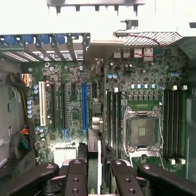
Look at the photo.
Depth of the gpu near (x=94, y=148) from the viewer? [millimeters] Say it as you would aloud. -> one hundred thirty millimetres
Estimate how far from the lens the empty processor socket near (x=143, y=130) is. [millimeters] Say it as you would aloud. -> three hundred thirty-two millimetres
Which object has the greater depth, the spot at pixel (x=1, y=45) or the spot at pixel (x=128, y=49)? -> the spot at pixel (x=128, y=49)
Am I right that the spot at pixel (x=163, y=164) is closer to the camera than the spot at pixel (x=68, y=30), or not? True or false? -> false
